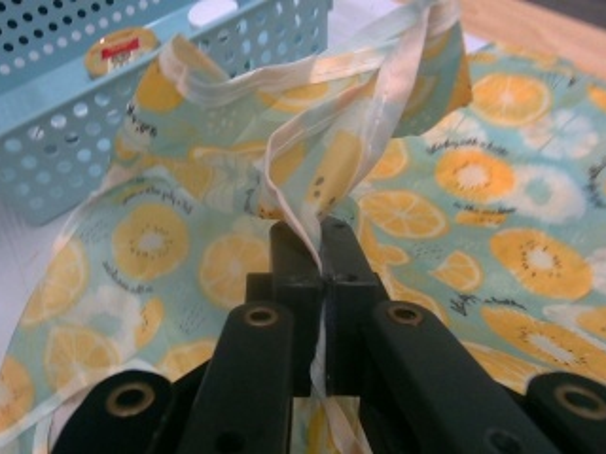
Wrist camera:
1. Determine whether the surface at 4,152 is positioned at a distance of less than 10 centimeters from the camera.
No
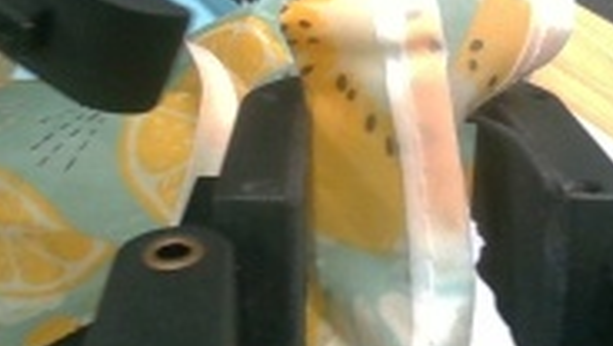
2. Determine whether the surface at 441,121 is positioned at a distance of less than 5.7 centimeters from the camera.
No
